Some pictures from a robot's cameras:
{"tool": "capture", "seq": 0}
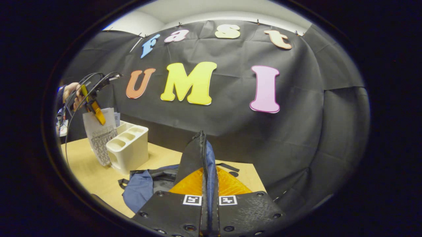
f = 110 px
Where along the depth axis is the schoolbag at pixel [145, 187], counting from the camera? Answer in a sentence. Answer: The camera depth at the schoolbag at pixel [145, 187] is 27.6 cm.
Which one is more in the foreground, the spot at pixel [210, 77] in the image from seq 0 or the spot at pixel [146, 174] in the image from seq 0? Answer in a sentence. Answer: Depth-wise, of the spot at pixel [210, 77] in the image from seq 0 and the spot at pixel [146, 174] in the image from seq 0, the nearer is the spot at pixel [146, 174] in the image from seq 0.
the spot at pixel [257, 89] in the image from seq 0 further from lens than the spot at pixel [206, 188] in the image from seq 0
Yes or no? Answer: yes
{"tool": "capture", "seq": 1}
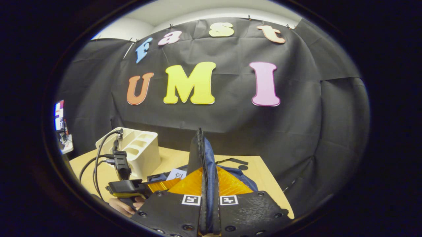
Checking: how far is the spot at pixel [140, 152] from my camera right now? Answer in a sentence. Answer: From where the picture was taken, the spot at pixel [140, 152] is about 35.5 cm away.
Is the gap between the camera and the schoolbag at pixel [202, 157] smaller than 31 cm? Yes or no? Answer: yes
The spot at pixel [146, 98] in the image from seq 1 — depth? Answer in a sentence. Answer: The spot at pixel [146, 98] in the image from seq 1 has a depth from the camera of 70.9 cm.
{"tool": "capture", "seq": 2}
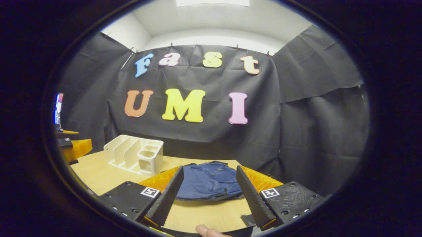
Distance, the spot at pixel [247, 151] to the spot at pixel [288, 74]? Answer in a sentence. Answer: As the crow flies, the spot at pixel [247, 151] to the spot at pixel [288, 74] is 89.6 cm.
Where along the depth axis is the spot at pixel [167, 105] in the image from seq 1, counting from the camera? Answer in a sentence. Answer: Measured from the camera, the spot at pixel [167, 105] in the image from seq 1 is 68.5 cm away.
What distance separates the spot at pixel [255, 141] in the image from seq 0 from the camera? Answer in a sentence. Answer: The distance between the lens and the spot at pixel [255, 141] in the image from seq 0 is 57.1 cm.
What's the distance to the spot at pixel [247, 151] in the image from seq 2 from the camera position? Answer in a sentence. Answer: The spot at pixel [247, 151] in the image from seq 2 has a depth from the camera of 89.9 cm.
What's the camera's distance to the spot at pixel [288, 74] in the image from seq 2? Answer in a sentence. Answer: The spot at pixel [288, 74] in the image from seq 2 sits 65.8 cm from the camera.
